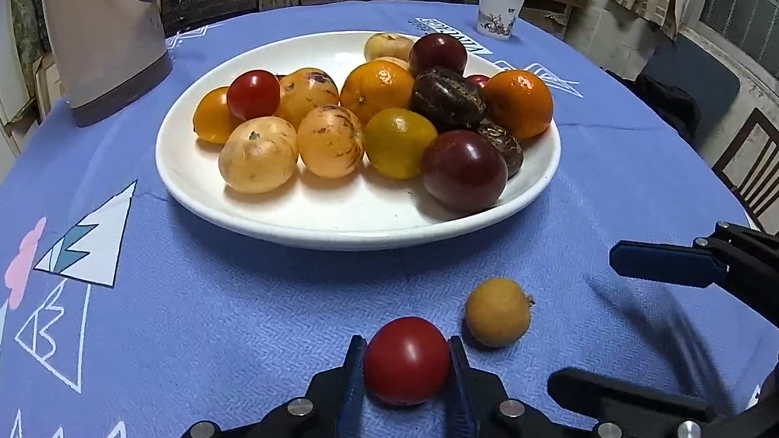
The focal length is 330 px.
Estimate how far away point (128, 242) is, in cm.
14.5
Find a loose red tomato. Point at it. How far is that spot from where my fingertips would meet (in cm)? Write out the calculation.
Where the fingertips would meet: pixel (405, 348), depth ≈ 13.1 cm
Loose red tomato: pixel (407, 361), depth ≈ 10.2 cm
Ahead = object depth - fingertip depth = 10.2 - 13.1 = -2.9 cm
Right of the fingertips ≈ 0.1 cm
Down from the fingertips ≈ -0.3 cm
Total distance = √(ahead² + right² + down²) = √((-2.9)² + 0.1² + (-0.3)²) = 2.9 cm
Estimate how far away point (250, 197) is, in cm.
15.5
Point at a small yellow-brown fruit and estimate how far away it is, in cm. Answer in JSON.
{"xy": [498, 311], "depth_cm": 12.1}
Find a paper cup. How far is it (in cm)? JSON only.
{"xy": [501, 11], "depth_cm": 35.9}
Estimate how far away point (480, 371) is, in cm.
9.7
